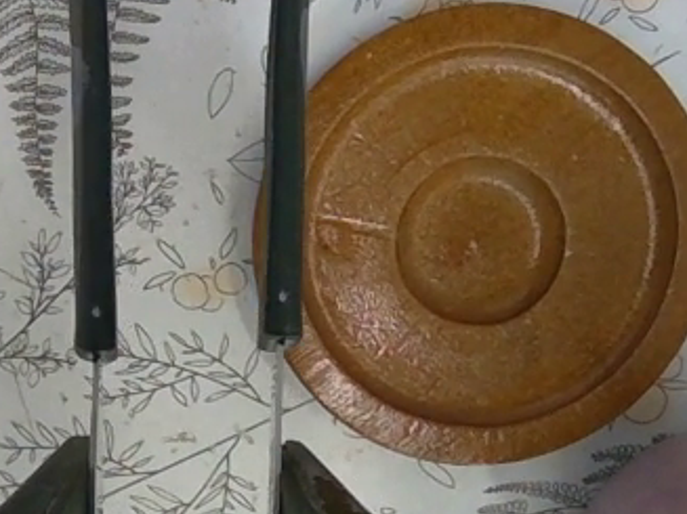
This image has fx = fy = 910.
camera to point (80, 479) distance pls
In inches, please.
5 inches
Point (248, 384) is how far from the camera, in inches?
9 inches
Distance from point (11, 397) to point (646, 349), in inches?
6 inches
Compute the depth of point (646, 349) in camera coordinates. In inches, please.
9 inches
